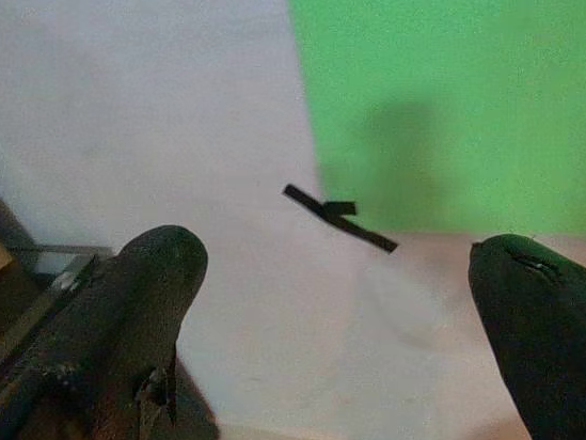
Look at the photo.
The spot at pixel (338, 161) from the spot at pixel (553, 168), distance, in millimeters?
Close to 166mm.
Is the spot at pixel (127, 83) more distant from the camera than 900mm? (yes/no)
no
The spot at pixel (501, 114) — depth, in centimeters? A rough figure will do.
31cm, roughly.
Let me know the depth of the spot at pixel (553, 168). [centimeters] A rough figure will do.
Somewhere near 33cm.
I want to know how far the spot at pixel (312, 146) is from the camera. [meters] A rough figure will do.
Maybe 0.38m.
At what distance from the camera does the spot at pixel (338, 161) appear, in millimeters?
377mm.
